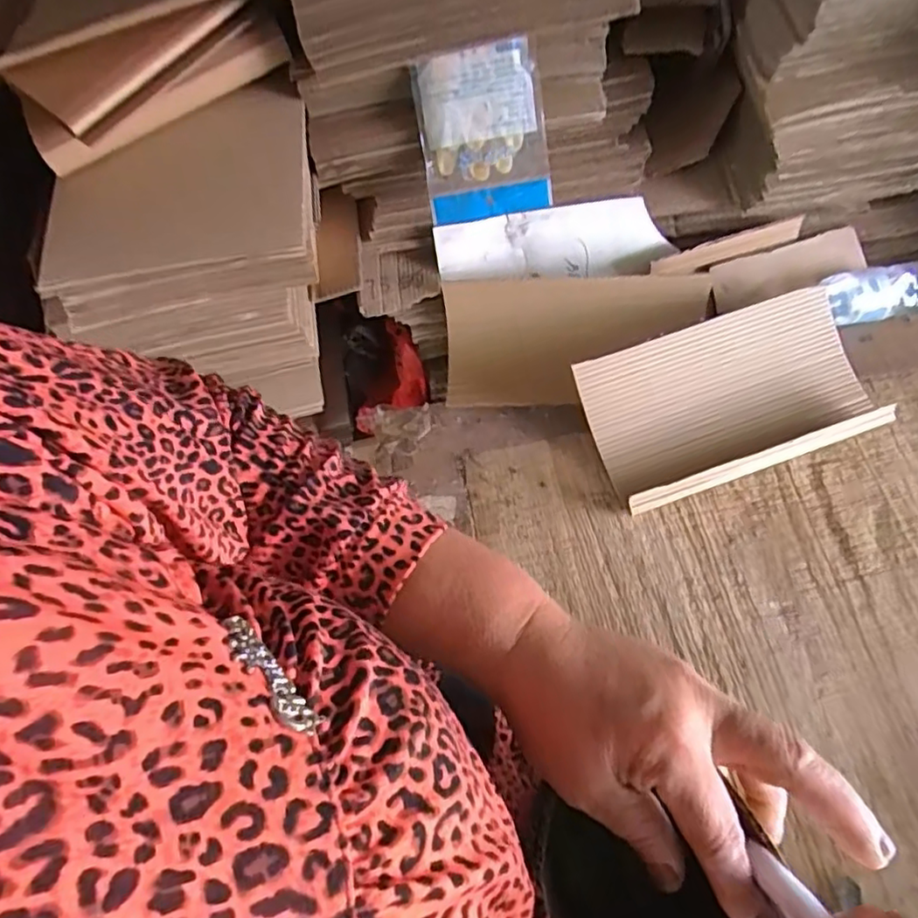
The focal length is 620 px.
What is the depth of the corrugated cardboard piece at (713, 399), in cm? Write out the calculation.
Edges: (596, 443), (847, 354)
True span ~ 32.0 cm
Apparent span = sqrt((847 - 596)**2 + (443 - 354)**2) = 266 px
Depth = focal length * true span / apparent span = 620 * 32.0 / 266 = 74.6 cm
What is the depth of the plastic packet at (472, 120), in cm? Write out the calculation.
Edges: (467, 47), (495, 217)
True span ~ 19.1 cm
Apparent span = sqrt((495 - 467)**2 + (217 - 47)**2) = 172 px
Depth = focal length * true span / apparent span = 620 * 19.1 / 172 = 68.8 cm
